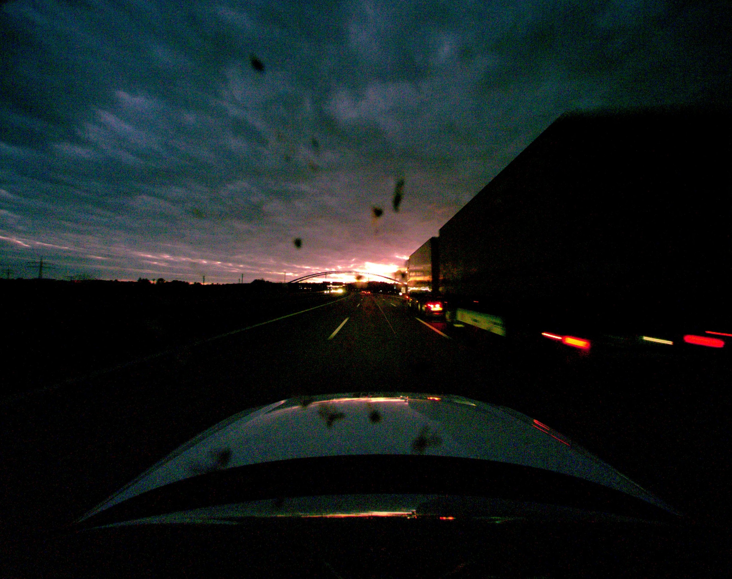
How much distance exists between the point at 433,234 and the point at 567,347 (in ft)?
29.0

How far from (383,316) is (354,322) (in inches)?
118

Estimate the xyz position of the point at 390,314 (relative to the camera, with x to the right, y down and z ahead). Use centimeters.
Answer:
(118, 164, 1708)

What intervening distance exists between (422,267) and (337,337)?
7728mm

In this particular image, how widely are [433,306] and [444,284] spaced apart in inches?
45.1

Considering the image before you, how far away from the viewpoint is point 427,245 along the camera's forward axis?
44.4 ft

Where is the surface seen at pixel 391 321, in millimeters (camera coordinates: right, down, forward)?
(972, 1598, 13062)

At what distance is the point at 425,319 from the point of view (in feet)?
45.4

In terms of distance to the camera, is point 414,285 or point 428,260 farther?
point 414,285

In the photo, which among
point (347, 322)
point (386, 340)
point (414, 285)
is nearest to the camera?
point (386, 340)

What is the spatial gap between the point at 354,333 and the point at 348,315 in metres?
6.86

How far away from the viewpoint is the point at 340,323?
12.7m

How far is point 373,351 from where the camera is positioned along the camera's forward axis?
22.4 ft

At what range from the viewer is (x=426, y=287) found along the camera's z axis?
1422 cm

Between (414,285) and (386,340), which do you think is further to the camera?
(414,285)

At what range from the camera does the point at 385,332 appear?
9729 millimetres

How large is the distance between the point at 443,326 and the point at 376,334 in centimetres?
307

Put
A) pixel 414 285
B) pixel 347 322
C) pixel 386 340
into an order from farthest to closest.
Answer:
pixel 414 285, pixel 347 322, pixel 386 340

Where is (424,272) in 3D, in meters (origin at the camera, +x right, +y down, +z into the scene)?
(2.82, -0.77, 14.41)

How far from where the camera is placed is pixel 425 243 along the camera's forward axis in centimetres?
1419

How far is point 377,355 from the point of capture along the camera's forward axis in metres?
6.42

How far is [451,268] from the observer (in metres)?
9.56

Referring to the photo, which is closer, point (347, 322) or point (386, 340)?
point (386, 340)
